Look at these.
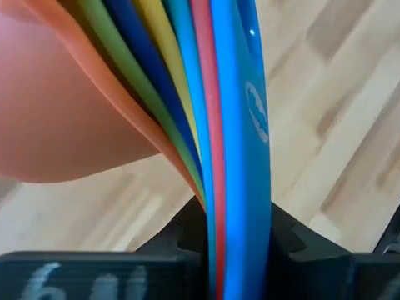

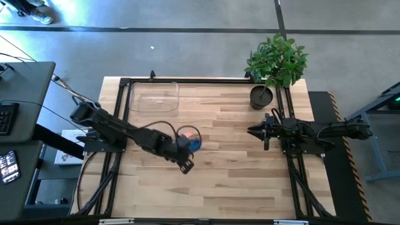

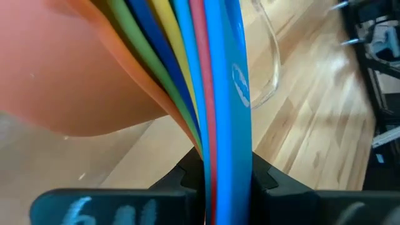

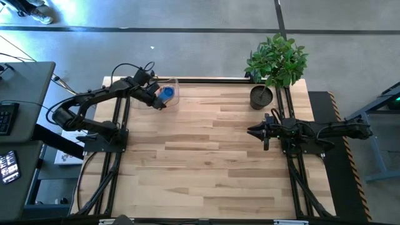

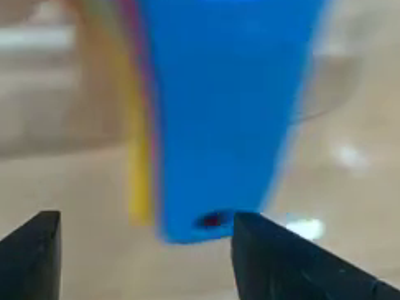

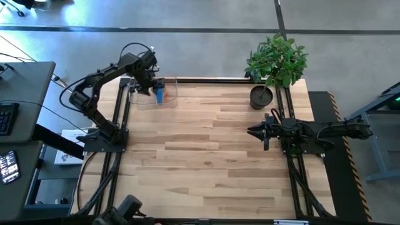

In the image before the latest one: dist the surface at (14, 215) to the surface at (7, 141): 0.034 meters
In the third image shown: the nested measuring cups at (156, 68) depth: 0.075 meters
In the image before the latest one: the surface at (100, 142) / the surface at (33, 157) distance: 0.026 meters
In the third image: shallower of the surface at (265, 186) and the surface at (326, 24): the surface at (265, 186)
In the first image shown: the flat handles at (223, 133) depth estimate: 0.062 meters
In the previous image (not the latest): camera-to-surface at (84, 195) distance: 0.212 meters
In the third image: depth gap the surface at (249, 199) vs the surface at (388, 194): 0.034 meters
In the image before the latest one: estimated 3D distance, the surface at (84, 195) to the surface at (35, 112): 0.042 meters
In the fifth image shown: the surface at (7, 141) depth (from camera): 0.190 meters
